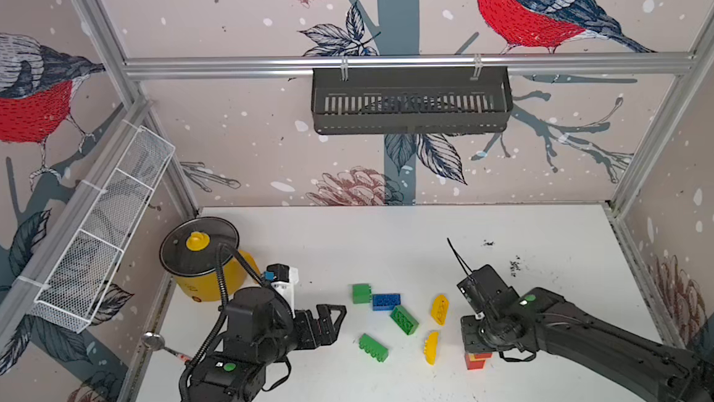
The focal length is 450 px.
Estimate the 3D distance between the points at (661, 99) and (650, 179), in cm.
21.8
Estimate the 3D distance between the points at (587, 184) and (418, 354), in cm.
67.8
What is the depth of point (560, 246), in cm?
115.8
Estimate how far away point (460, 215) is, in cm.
125.1
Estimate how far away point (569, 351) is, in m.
0.57
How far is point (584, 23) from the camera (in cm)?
90.9
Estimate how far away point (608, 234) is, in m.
1.18
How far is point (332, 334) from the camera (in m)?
0.73
